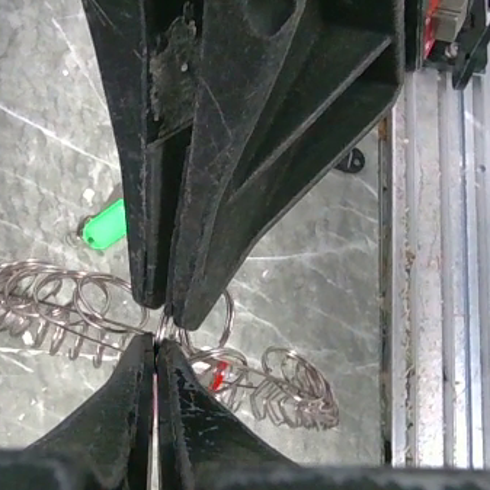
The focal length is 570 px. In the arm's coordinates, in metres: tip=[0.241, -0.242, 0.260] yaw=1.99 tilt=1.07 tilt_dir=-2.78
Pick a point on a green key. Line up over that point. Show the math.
Green key: pixel (103, 229)
Spot straight below the gripper: (130, 379)
Error right in the picture ≈ -0.021 m
Error up in the picture ≈ 0.106 m
Picture right, in the arm's axes = (cos(yaw), sin(yaw)) = (cos(1.99), sin(1.99)) = (-0.407, 0.913)
Picture up, in the arm's axes = (-sin(yaw), cos(yaw)) = (-0.913, -0.407)
Move = error right · picture right + error up · picture up = -0.021 · (-0.407, 0.913) + 0.106 · (-0.913, -0.407) = (-0.088, -0.062) m
Goal = tip + move = (0.241, -0.242) + (-0.088, -0.062) = (0.153, -0.304) m
Length of the move = √((-0.088)² + (-0.062)²) = 0.108 m
Lined up already (within 0.02 m)? 0.108 ≥ 0.02, so no
